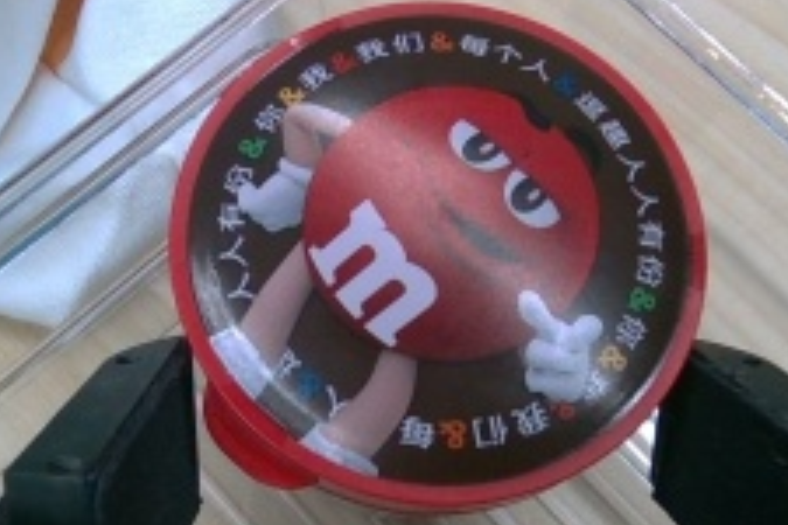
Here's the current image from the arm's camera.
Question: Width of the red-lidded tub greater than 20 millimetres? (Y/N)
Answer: Y

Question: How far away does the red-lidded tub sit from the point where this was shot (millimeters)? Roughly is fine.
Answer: 71 millimetres

